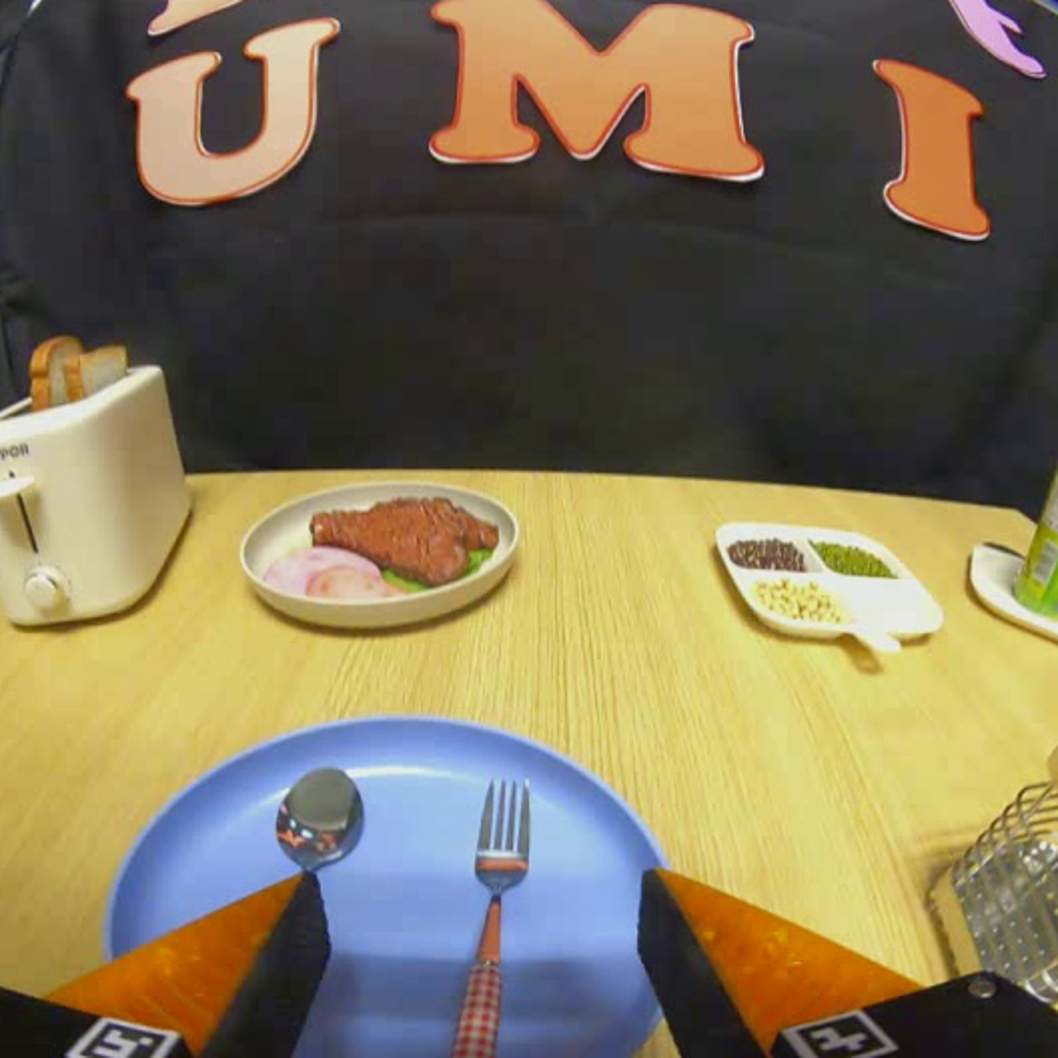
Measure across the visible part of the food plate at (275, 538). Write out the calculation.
Physical size ≈ 20.8 cm
Edge pixels: (241, 555), (515, 555)
Apparent size = 515 - 241 = 274 px
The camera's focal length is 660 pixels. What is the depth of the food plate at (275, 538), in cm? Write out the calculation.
Distance = focal length × physical size / apparent size = 660 × 20.8 / 274 = 50.1 cm
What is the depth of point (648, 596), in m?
0.45
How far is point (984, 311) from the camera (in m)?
0.54
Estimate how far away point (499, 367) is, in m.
0.68
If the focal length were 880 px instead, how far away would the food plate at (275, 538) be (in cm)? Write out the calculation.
Distance = focal length × physical size / apparent size = 880 × 20.8 / 274 = 66.8 cm
